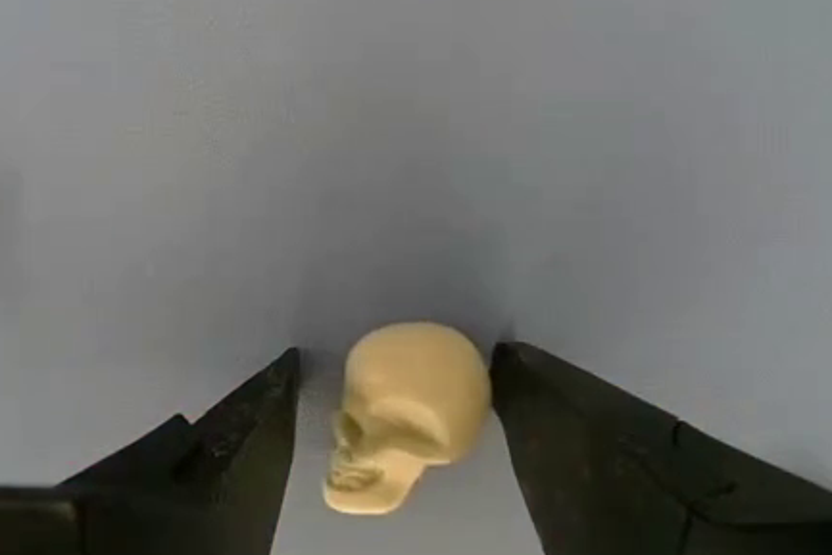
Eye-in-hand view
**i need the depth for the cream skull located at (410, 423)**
9.5 centimetres.

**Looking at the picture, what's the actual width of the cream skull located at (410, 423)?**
About 2.1 centimetres, judging by the image.

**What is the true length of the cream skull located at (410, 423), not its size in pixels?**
3.1 centimetres end to end.

